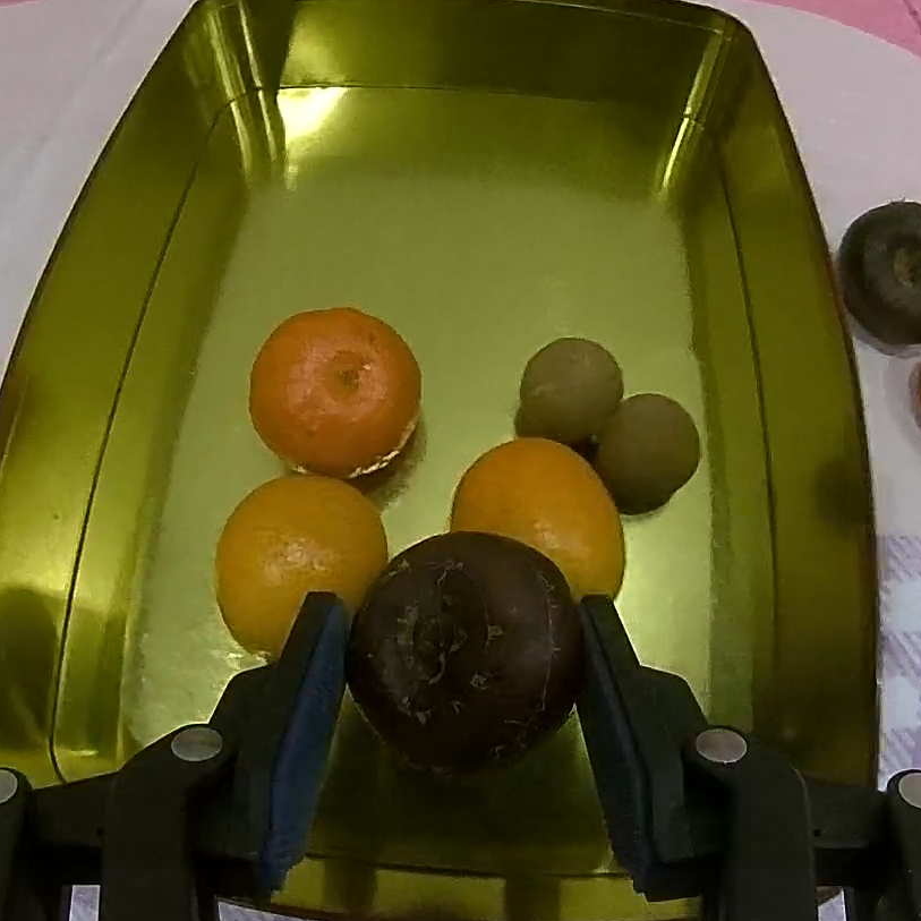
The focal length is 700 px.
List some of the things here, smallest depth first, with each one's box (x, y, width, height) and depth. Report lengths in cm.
small brown round fruit: [347, 532, 235, 241]; 10.1 cm
orange fruit: [215, 475, 172, 180]; 12.8 cm
orange fruit: [450, 437, 175, 161]; 13.3 cm
orange fruit: [249, 308, 171, 170]; 14.3 cm
small brown round fruit: [594, 393, 107, 121]; 14.9 cm
small brown round fruit: [517, 336, 106, 109]; 15.4 cm

